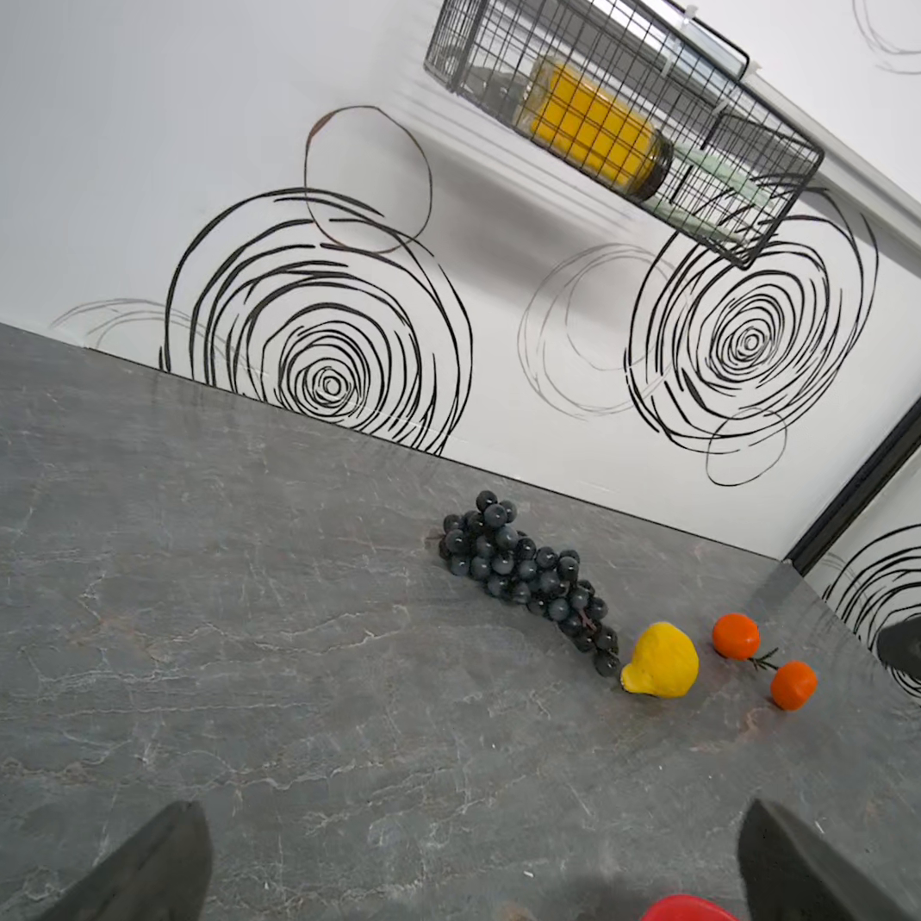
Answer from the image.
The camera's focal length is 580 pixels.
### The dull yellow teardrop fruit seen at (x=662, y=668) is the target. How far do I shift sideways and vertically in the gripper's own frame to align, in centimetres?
Right: 15.1 centimeters, down: 23.0 centimeters.

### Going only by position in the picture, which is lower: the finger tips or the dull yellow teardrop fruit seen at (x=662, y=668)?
The finger tips.

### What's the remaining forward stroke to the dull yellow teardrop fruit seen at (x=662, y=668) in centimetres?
About 28.7 centimeters.

